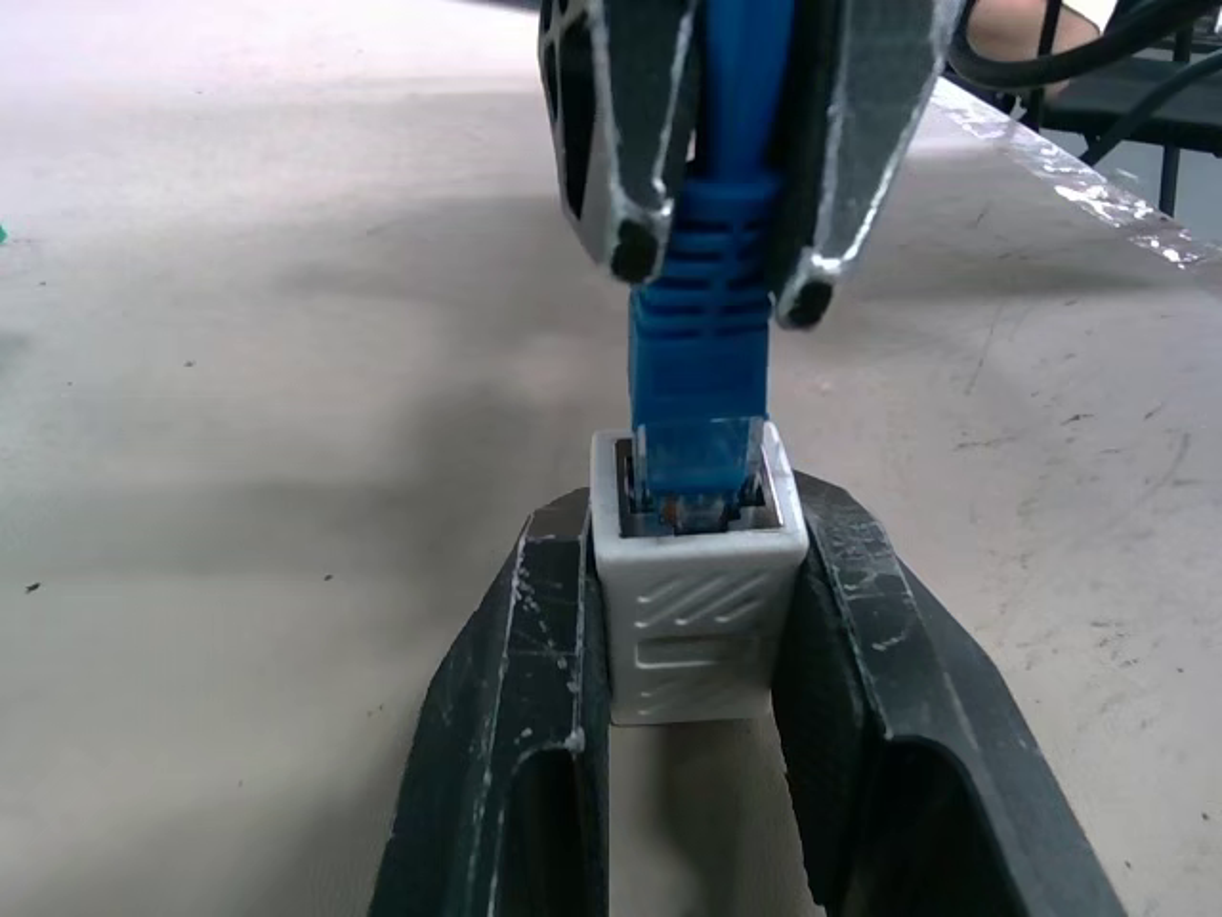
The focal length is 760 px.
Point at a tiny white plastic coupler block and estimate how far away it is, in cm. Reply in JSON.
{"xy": [697, 602], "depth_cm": 7.6}
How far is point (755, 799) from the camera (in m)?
0.08
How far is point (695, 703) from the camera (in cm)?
8.4
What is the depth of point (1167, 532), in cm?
10.5
